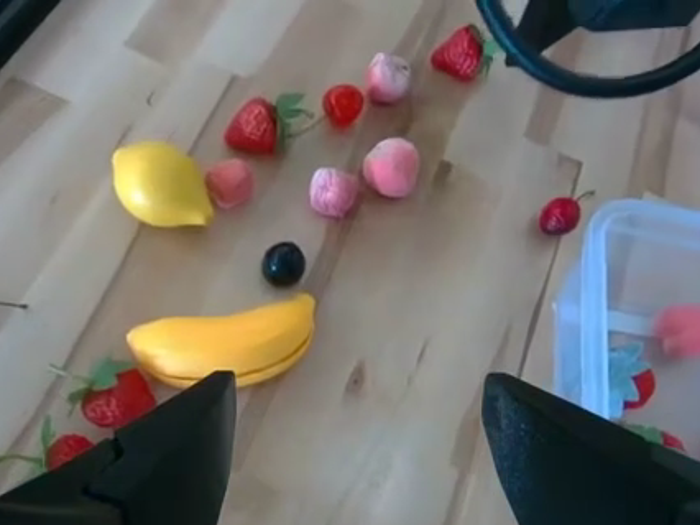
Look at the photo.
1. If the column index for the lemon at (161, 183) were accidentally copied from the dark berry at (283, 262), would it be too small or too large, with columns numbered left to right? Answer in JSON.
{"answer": "too large"}
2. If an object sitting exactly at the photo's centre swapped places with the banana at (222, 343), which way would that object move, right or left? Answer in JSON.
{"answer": "left"}
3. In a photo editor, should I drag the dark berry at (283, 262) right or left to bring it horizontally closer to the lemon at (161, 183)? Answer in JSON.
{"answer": "left"}
